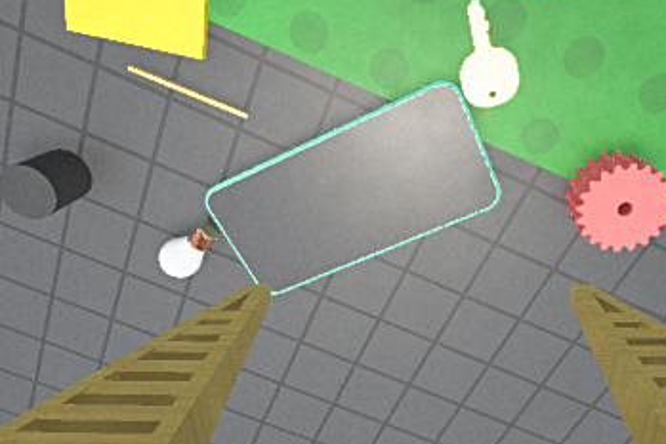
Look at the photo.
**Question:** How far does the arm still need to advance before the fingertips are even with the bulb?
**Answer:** approximately 14.4 centimeters

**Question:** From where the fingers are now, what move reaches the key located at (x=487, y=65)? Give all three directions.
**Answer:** right: 3.4 centimeters, up: 3.7 centimeters, forward: 15.7 centimeters

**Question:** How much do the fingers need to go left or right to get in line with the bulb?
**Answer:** left: 13.0 centimeters

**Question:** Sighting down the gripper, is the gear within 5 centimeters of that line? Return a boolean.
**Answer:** false

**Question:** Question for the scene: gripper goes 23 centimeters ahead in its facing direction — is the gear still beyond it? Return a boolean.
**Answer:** false

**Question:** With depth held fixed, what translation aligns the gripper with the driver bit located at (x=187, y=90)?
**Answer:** left: 12.1 centimeters, up: 2.4 centimeters

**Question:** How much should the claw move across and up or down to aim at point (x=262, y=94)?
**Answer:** left: 8.3 centimeters, up: 2.2 centimeters

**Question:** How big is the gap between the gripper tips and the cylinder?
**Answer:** approximately 23.4 centimeters

